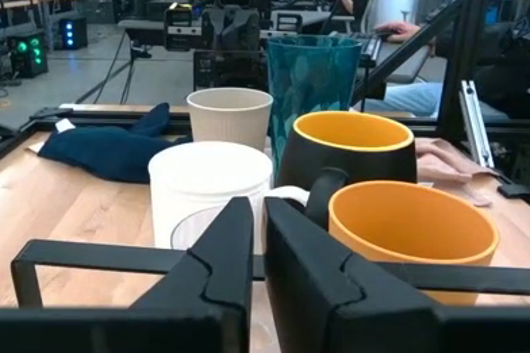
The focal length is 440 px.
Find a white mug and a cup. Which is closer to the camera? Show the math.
White mug: pixel (206, 172), depth ~ 30.4 cm
Cup: pixel (227, 119), depth ~ 38.9 cm
Comparison: 30.4 < 38.9
Closer: white mug
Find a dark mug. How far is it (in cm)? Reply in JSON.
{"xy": [350, 148], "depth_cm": 29.5}
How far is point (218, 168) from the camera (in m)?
0.309
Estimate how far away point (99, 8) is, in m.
5.365
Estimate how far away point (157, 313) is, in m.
0.035
